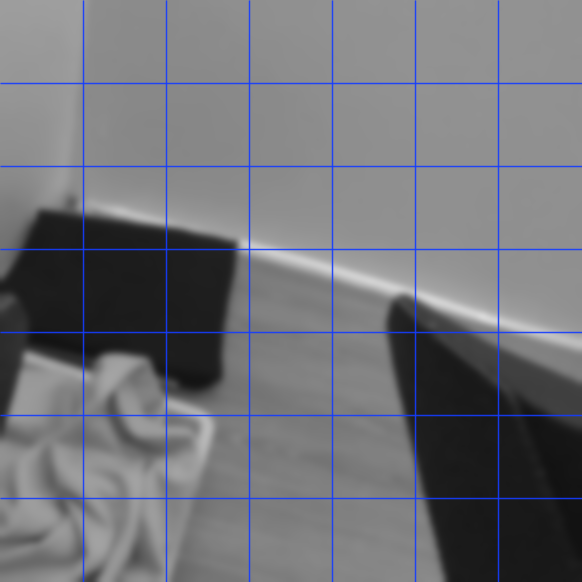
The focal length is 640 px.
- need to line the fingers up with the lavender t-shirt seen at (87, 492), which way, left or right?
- My answer: left.
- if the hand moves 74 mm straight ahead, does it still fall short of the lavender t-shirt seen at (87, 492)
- No
